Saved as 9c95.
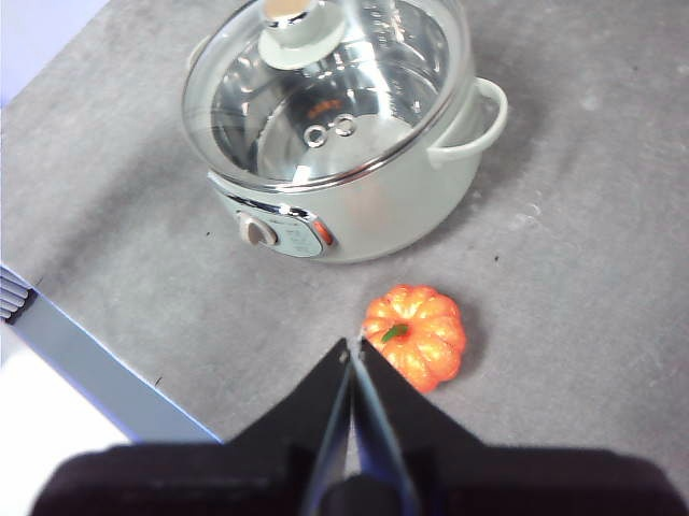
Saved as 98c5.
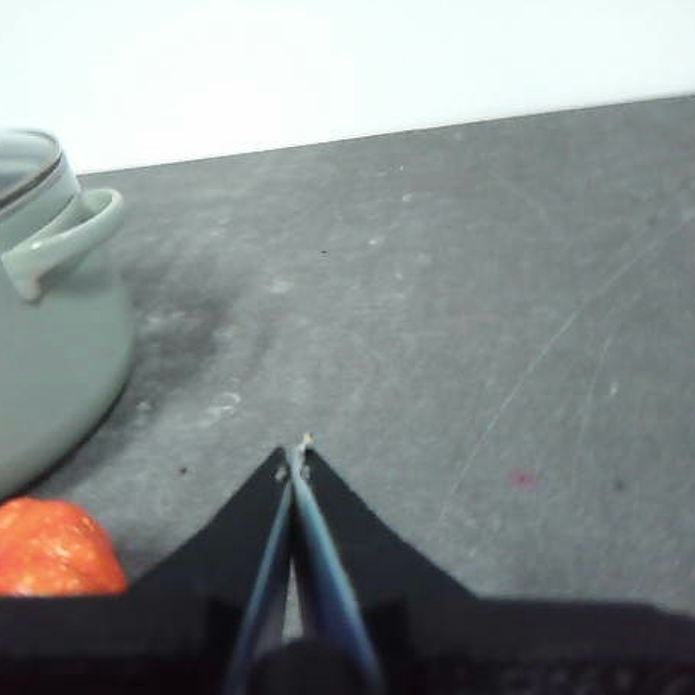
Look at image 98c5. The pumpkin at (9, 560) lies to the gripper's left.
